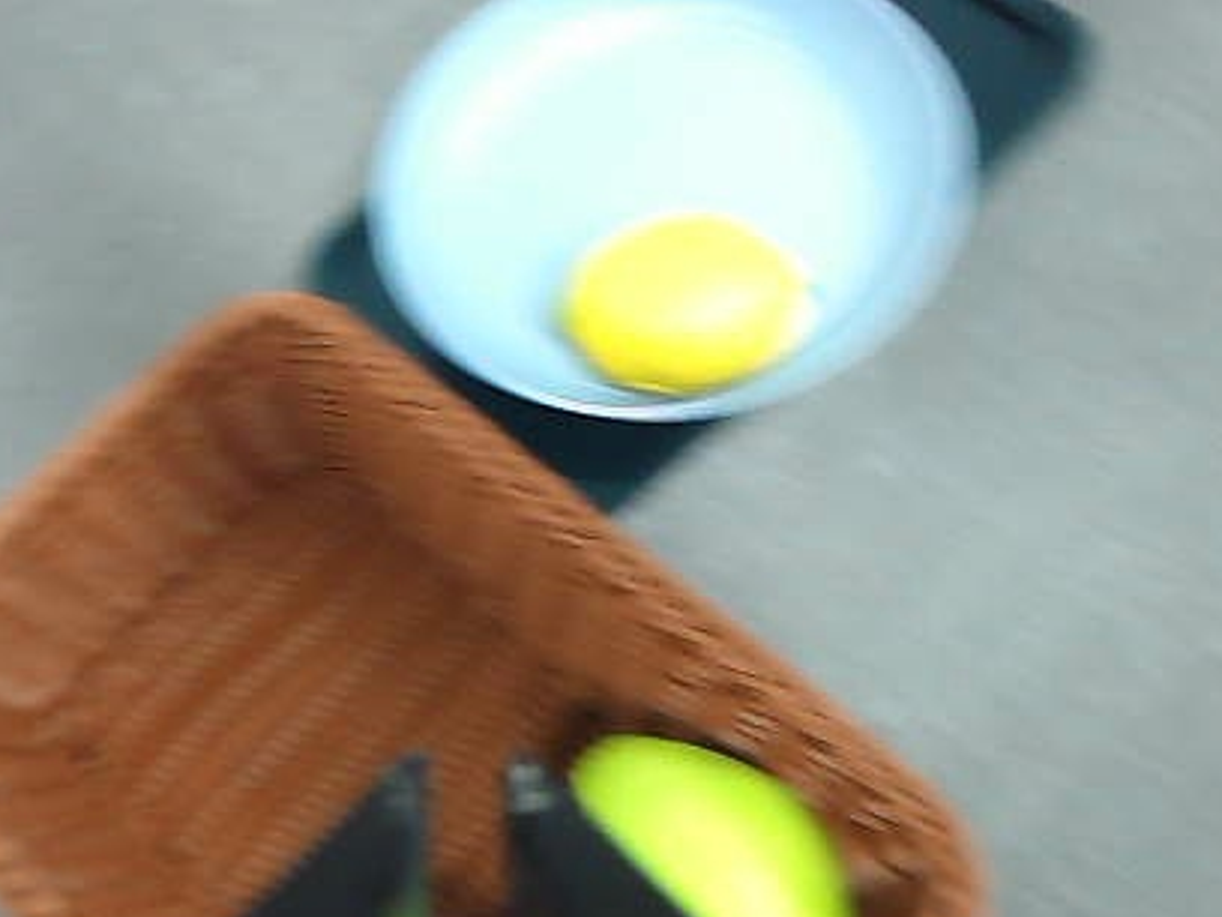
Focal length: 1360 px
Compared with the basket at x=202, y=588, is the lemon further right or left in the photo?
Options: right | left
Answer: right
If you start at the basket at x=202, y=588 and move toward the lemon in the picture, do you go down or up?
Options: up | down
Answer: up
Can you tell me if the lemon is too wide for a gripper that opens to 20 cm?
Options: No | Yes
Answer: No
